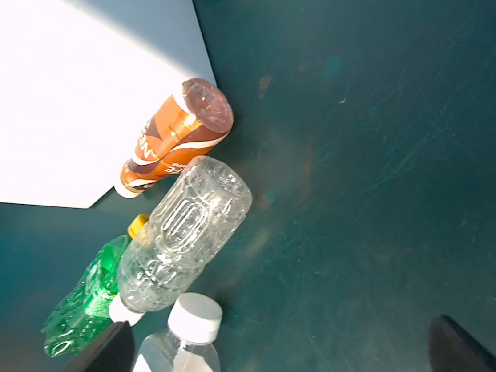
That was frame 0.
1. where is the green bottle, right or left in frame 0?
left
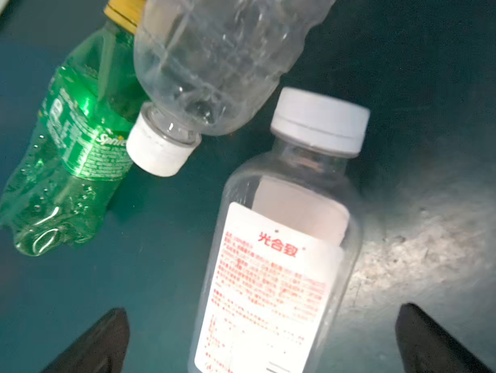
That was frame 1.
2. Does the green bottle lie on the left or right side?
left
